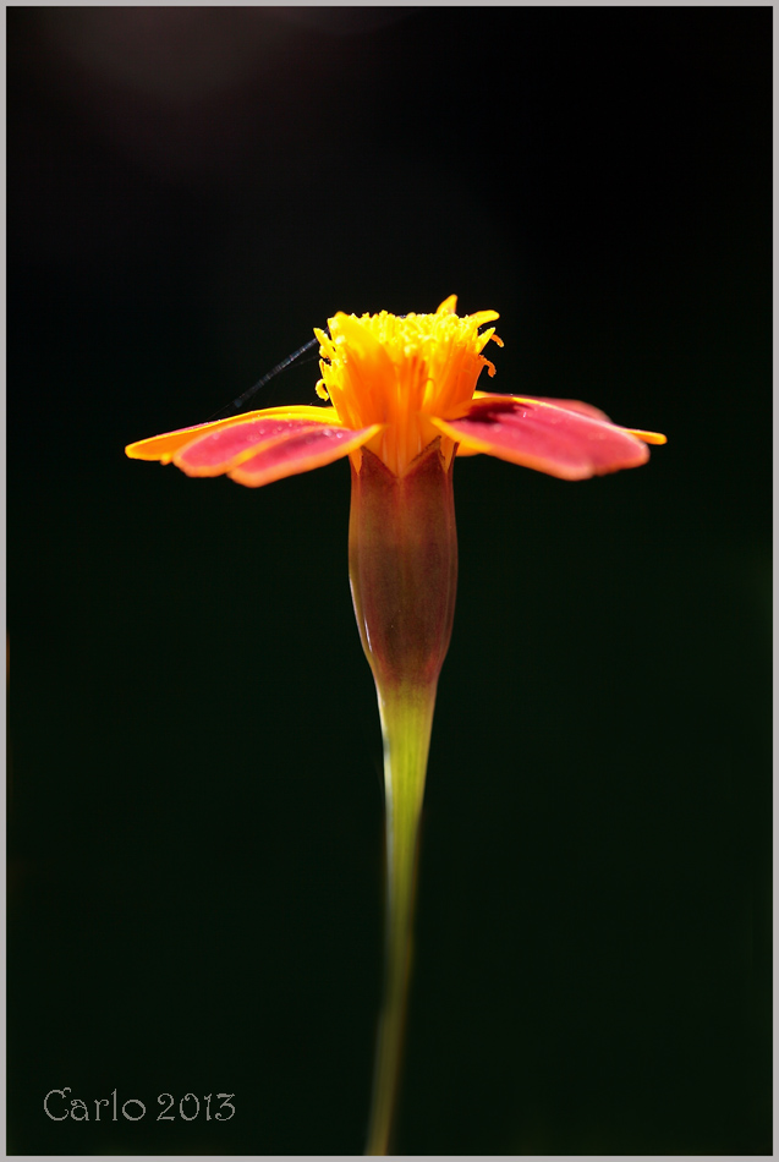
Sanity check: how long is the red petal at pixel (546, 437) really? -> 0.015 m
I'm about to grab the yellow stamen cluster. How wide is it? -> 0.014 m
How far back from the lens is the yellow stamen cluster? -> 0.090 m
